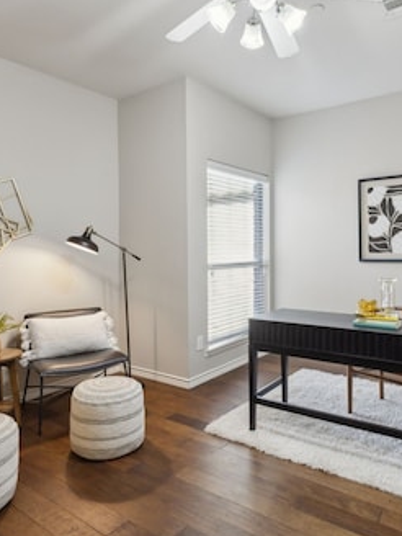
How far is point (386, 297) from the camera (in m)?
2.545
